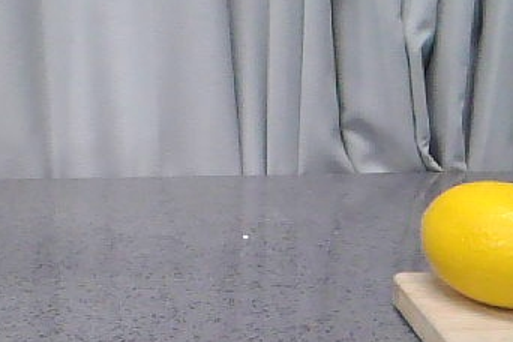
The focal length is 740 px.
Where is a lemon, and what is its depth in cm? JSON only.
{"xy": [504, 242], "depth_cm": 36.9}
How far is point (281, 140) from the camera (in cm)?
76.9
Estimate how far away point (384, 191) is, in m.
0.707
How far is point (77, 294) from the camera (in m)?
0.470
